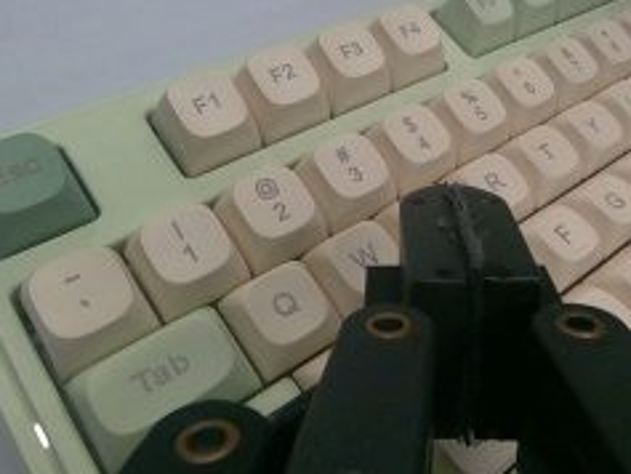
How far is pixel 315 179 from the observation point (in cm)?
12.0

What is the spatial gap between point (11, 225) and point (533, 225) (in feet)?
0.334

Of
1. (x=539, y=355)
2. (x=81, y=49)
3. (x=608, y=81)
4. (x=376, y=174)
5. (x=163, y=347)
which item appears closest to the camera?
(x=539, y=355)

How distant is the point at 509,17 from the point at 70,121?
11.4cm

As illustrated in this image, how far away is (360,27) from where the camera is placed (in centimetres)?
13.9

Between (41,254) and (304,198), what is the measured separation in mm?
49

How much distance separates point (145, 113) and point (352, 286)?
61 mm

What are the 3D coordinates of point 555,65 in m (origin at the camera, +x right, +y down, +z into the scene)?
(0.064, -0.046, 0.146)

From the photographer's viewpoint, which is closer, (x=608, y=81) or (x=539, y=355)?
(x=539, y=355)

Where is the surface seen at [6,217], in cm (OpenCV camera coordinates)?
(-5.3, -0.4, 10.6)

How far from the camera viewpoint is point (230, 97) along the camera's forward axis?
124mm

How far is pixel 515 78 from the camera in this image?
0.462 ft

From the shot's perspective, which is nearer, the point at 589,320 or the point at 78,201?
the point at 589,320

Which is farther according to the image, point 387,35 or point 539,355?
point 387,35

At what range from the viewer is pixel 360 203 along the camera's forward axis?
0.119 metres

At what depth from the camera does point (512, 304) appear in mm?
75

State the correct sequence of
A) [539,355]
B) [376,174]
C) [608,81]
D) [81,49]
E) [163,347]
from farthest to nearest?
[81,49], [608,81], [376,174], [163,347], [539,355]

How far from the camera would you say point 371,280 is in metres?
0.088

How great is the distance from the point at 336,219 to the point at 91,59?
4.22 inches

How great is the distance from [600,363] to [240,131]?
8.6 cm

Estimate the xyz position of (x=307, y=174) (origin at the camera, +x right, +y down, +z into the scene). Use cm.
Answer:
(-0.1, -1.3, 12.1)

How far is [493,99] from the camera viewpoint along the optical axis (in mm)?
136

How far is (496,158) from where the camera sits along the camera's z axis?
13.0cm
